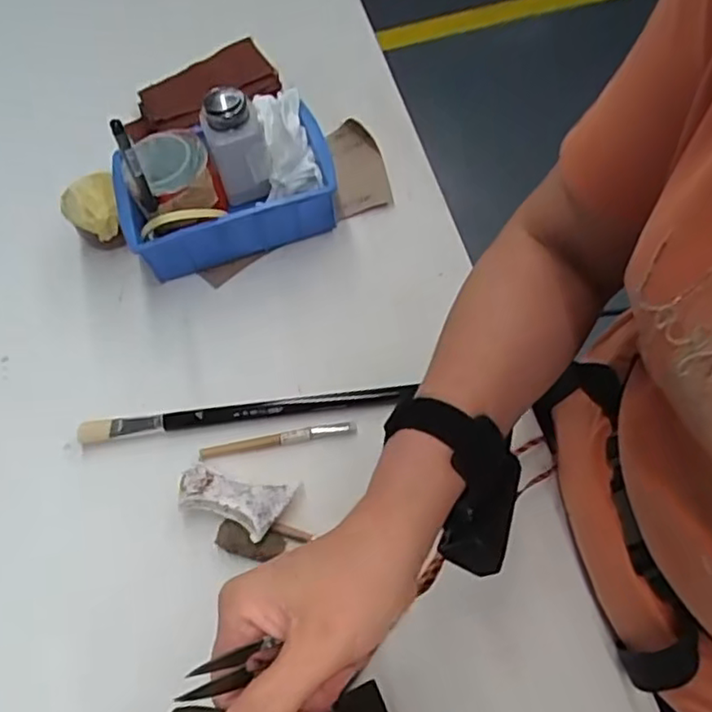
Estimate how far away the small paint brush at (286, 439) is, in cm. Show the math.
Edges: (198, 455), (354, 425)
Actual size parallel to the image plane: about 13.1 cm
Size in the image = sqrt((354 - 198)^2 + (455 - 425)^2) = 159 px
Focal length: about 650 px
Distance from the camera = focal length * actual size / size in the image = 650 * 13.1 / 159 = 53.6 cm
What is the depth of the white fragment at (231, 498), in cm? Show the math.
Edges: (179, 480), (288, 506)
Actual size parallel to the image plane: about 8.7 cm
Size in the image = sqrt((288 - 179)^2 + (506 - 480)^2) = 112 px
Distance from the camera = focal length * actual size / size in the image = 650 * 8.7 / 112 = 50.5 cm
